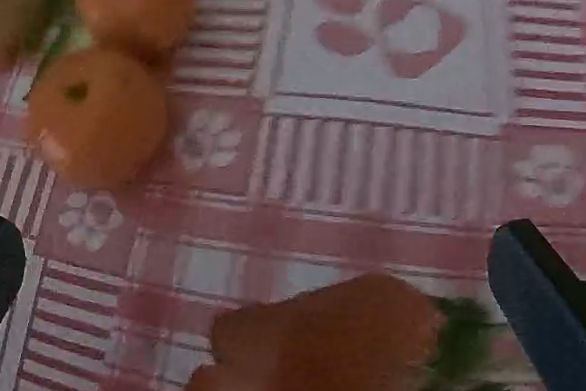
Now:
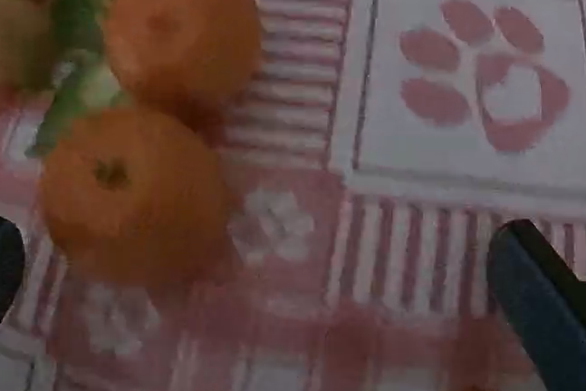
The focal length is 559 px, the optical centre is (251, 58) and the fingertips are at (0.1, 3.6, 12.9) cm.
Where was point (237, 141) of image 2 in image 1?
[181, 78]
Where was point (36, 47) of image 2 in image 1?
[31, 17]
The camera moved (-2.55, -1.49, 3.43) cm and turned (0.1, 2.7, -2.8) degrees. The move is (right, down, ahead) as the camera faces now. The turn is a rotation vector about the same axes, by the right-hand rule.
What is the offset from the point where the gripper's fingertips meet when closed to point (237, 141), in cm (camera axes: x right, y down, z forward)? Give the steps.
Match in image 1: (181, 78)
Lens distortion: small
With the camera's turn undone = (181, 78) rotated by (-0.1, -2.7, 2.8) degrees = (153, 75)
Disparity in x = 153 - 237 = -84 px
Pixels from centre = 153 - 251 = -98 px
Depth = (focal length · move right - pixels from centre · move ahead) / disparity = (559 · (-2.55) - (-98) · 3.43) / (-84) = (-1425.45 - (-336.14)) / (-84) = -1089.31 / (-84) = 13.0 cm
Right of the camera = (x - centre x) · depth / focal length = (237 - 251) · 13.0 / 559 = -0.3 cm
Down from the camera = (y - centre y) · depth / focal length = (141 - 58) · 13.0 / 559 = 1.9 cm
Offset = (right, down, depth) - fingertips = (-0.3, 1.9, 13.0) - (0.1, 3.6, 12.9) = (-0.4, -1.7, 0.1) cm
Between the fingers? maybe
